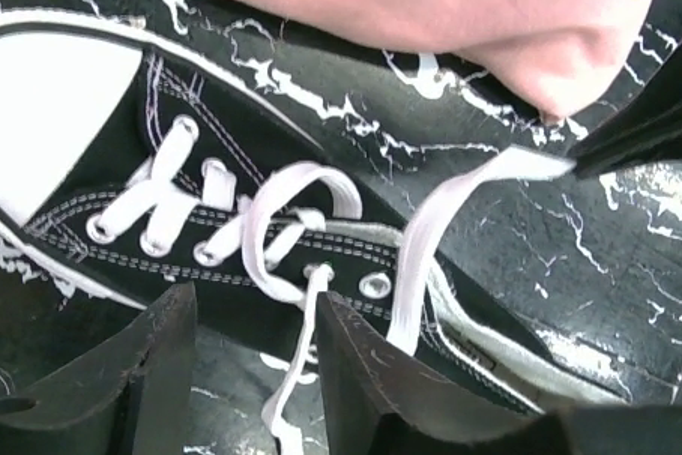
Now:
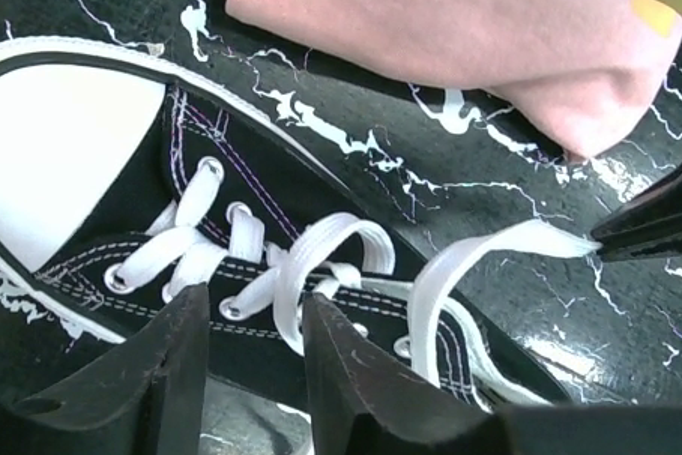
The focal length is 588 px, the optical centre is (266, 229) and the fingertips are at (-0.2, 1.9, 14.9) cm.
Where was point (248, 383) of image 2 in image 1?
[229, 332]
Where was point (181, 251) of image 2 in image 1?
[155, 201]
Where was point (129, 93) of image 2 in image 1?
[107, 58]
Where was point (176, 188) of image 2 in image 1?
[152, 144]
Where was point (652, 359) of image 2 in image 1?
[637, 317]
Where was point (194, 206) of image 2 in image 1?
[169, 160]
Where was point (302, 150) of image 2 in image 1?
[277, 113]
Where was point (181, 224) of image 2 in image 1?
[156, 177]
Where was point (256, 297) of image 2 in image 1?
[227, 242]
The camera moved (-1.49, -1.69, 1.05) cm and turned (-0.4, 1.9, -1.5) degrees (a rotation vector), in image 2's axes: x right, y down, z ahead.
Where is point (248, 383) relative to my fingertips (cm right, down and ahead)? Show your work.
Same point in image 1: (229, 332)
Lens distortion: small
With the camera's turn undone = (229, 332) rotated by (0.4, -1.9, 1.5) degrees = (207, 327)
Parallax in y = 327 − 383 = -56 px
Pixels from centre = 327 − 229 = 98 px
Depth = (focal length × move down − pixels from centre × move ahead) ÷ parallax = (588 × (-1.69) − 98 × 1.05) ÷ (-56) = (-993.72 − 102.9) ÷ (-56) = -1096.62 ÷ (-56) = 19.6 cm
Right of the camera = (x − centre x) × depth ÷ focal length = (248 − 266) × 19.6 ÷ 588 = -0.6 cm
Down from the camera = (y − centre y) × depth ÷ focal length = (383 − 229) × 19.6 ÷ 588 = 5.1 cm
Offset = (right, down, depth) − fingertips = (-0.6, 5.1, 19.6) − (-0.2, 1.9, 14.9) = (-0.4, 3.2, 4.7) cm
Between the fingers? no
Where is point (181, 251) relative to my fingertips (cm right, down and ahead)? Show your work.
Same point in image 1: (155, 201)
Lens distortion: small
With the camera's turn undone = (155, 201) rotated by (0.4, -1.9, 1.5) degrees = (135, 194)
Parallax in y = 194 − 251 = -57 px
Pixels from centre = 194 − 229 = -35 px
Depth = (focal length × move down − pixels from centre × move ahead) ÷ parallax = (588 × (-1.69) − (-35) × 1.05) ÷ (-57) = (-993.72 − (-36.75)) ÷ (-57) = -956.97 ÷ (-57) = 16.8 cm
Right of the camera = (x − centre x) × depth ÷ focal length = (181 − 266) × 16.8 ÷ 588 = -2.4 cm
Down from the camera = (y − centre y) × depth ÷ focal length = (251 − 229) × 16.8 ÷ 588 = 0.6 cm
Offset = (right, down, depth) − fingertips = (-2.4, 0.6, 16.8) − (-0.2, 1.9, 14.9) = (-2.2, -1.3, 1.9) cm
Between the fingers? no
